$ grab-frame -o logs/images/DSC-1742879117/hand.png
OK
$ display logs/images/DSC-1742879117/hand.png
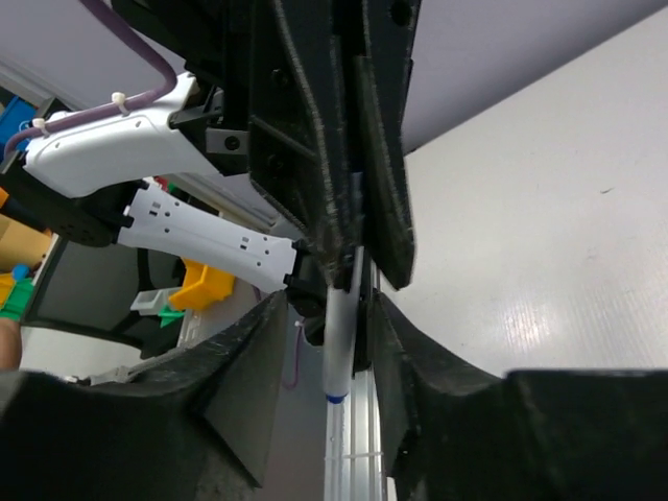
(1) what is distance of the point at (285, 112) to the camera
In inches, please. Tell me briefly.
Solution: 5.5 inches from the camera.
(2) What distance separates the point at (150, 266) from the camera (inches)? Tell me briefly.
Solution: 60.0 inches from the camera.
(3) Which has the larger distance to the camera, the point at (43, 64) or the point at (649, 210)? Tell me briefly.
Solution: The point at (43, 64) is more distant.
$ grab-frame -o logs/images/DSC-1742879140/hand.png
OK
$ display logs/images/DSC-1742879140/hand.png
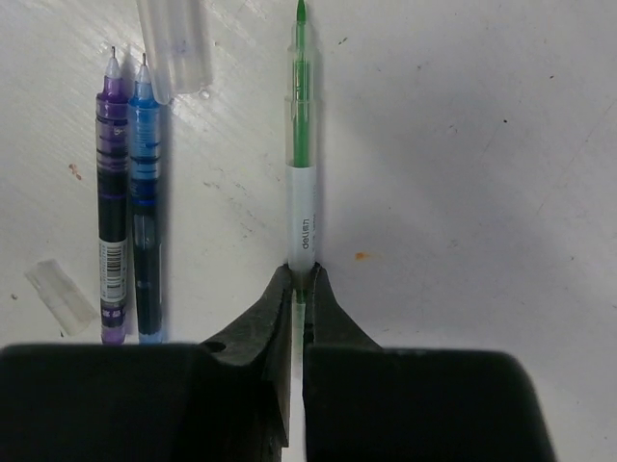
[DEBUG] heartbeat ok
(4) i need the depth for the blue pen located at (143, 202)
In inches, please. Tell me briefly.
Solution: Roughly 5.1 inches from the viewpoint.
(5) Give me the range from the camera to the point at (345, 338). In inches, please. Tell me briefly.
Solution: It's 3.2 inches away.
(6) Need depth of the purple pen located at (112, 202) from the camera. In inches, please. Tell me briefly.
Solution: Close to 5.1 inches.
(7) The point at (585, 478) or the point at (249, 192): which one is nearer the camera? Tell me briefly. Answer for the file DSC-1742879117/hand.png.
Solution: The point at (585, 478) sits closer.
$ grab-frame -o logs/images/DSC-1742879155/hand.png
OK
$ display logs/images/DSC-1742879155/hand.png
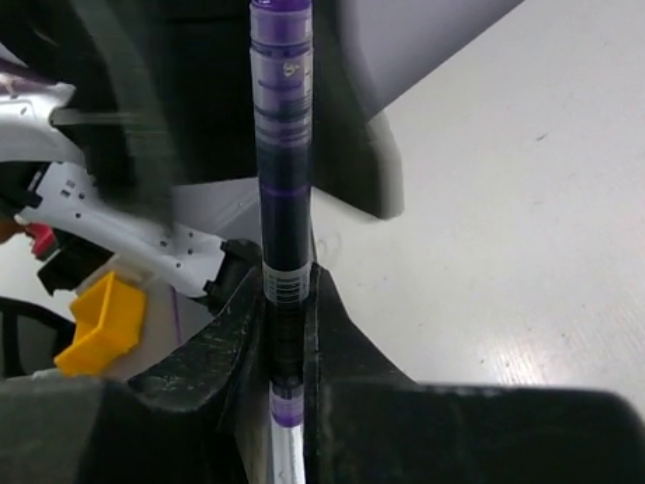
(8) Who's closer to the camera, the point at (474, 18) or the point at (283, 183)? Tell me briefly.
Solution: The point at (283, 183), I think.
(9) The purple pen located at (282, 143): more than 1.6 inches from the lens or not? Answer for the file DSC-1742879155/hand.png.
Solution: yes
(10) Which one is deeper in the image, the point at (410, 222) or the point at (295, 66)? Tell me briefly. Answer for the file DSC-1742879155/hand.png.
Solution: The point at (410, 222) lies farther out.
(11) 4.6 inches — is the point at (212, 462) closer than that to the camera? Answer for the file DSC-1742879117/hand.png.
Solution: yes
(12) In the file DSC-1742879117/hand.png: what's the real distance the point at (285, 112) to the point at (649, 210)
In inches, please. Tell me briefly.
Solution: They're about 16.6 inches apart.
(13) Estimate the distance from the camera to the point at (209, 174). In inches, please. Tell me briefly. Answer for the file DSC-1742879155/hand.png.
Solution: Maybe 7.0 inches.
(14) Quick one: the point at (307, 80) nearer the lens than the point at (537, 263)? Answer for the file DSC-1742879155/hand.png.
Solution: yes
